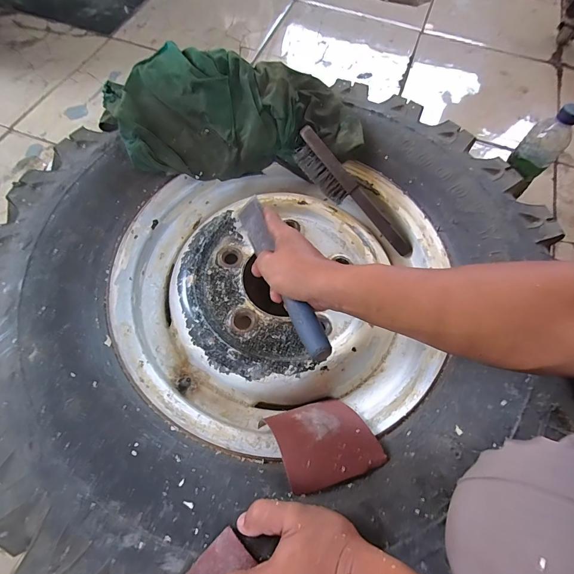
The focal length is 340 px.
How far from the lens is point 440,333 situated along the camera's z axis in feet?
0.970

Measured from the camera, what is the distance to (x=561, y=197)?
77.0 centimetres

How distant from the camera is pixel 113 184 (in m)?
0.465

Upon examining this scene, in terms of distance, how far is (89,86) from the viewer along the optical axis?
2.810ft

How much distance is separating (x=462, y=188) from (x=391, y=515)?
414 mm

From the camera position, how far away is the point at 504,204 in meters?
0.474

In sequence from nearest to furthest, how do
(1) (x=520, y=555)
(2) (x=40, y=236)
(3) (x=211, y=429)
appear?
(1) (x=520, y=555) < (3) (x=211, y=429) < (2) (x=40, y=236)

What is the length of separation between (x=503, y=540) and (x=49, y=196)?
0.566 meters

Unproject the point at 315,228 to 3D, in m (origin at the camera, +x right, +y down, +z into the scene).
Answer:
(0.044, -0.089, 0.518)

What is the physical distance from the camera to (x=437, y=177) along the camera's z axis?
49.8 centimetres

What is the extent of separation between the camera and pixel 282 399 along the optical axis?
0.418 metres

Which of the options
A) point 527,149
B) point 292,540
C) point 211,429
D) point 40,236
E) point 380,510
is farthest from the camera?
point 527,149

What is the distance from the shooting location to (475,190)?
0.477 meters

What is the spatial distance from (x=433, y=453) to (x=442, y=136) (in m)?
0.450

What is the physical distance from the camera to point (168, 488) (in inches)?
12.41

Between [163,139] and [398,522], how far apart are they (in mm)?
548

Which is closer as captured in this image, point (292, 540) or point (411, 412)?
point (292, 540)

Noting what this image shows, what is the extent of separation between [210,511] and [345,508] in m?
0.122

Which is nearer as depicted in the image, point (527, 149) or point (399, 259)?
point (399, 259)

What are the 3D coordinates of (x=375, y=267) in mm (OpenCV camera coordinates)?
(83, -18, 323)

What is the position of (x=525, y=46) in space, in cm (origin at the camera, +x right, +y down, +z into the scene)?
(69.8, -70.1, 100.2)

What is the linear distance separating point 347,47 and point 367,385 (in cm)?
94.1

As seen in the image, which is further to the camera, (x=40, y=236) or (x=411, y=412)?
(x=40, y=236)
